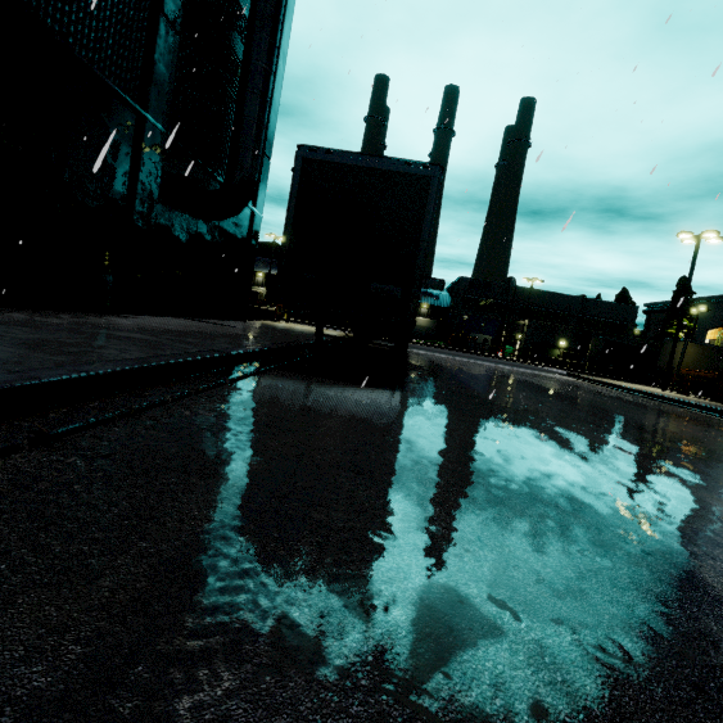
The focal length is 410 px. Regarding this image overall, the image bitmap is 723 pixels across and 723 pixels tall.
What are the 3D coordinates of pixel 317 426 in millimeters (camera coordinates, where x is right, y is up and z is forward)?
(-431, -651, 4111)

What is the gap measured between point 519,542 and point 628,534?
38.2 inches

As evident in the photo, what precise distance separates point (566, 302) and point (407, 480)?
61508 millimetres

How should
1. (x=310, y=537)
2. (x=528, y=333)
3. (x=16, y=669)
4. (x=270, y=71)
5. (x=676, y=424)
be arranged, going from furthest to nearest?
(x=528, y=333), (x=270, y=71), (x=676, y=424), (x=310, y=537), (x=16, y=669)

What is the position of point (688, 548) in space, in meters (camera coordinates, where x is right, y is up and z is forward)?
(2.16, -1.24, 2.66)

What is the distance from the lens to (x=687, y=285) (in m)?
24.9

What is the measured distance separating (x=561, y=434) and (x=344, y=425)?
3554 mm

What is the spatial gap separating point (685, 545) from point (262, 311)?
2541 cm

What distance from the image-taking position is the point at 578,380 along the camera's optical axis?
1002 inches

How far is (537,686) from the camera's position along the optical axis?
1.36 m

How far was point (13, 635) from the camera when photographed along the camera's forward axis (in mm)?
1246

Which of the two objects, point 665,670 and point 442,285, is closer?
point 665,670

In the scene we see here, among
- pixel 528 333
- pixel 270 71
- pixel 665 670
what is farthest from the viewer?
pixel 528 333

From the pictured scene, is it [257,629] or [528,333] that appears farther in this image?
[528,333]

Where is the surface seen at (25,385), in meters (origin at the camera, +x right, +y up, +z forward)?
(-2.29, -0.17, 2.87)

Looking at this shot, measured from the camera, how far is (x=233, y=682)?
120 centimetres

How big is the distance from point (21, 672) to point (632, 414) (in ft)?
41.3

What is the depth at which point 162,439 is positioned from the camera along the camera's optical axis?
304 cm

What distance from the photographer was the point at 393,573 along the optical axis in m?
1.86

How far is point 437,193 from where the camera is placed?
7.17 meters

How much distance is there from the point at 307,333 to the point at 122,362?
14708 millimetres

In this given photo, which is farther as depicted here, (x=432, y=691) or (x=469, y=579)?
(x=469, y=579)

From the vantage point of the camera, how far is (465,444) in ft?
14.4
